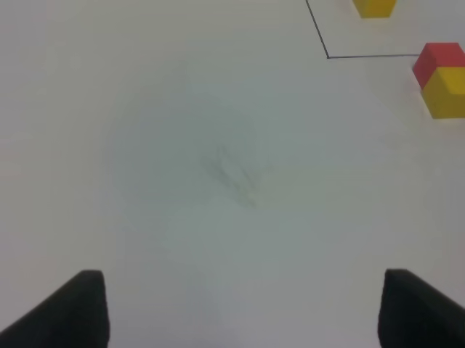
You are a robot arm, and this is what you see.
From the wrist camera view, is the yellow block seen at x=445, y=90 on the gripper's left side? no
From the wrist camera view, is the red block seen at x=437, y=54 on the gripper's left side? no
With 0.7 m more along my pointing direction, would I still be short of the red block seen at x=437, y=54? no
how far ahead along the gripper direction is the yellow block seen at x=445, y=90 0.315 m
